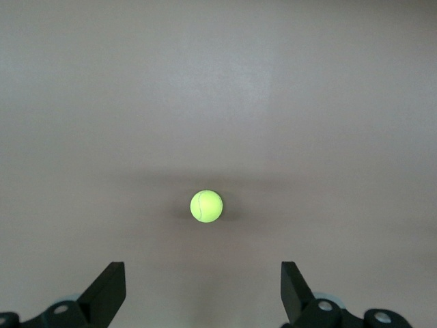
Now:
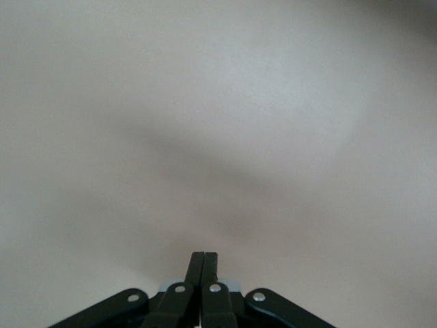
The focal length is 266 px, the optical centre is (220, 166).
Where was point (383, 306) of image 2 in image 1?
[378, 212]
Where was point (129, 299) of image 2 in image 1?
on the gripper
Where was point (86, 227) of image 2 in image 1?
[91, 256]
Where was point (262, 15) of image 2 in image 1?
[154, 11]
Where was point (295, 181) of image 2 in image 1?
[247, 135]
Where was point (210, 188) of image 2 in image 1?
[179, 174]
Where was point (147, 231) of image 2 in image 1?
[144, 235]
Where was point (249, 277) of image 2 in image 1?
[249, 238]
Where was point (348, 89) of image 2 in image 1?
[252, 39]
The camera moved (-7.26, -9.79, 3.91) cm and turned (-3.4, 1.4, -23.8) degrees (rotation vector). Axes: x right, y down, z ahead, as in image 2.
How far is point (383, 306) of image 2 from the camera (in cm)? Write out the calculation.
Match in image 1: (378, 212)
Lens distortion: small
Corrected for the turn = (378, 212) rotated by (3.4, -1.4, 23.8) degrees = (339, 253)
Shift in y = 253 − 306 = -53 px
Pixels from centre = 253 − 166 = 87 px
Depth = (focal length × move down − pixels from centre × move ahead) / shift = (266 × (-9.79) − 87 × 3.91) / (-53) = (-2604.14 − 340.17) / (-53) = -2944.31 / (-53) = 55.6 cm
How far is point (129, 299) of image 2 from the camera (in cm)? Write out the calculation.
Match in image 1: it moves with the camera, so can't triangulate
Depth ≈ 10.7 cm
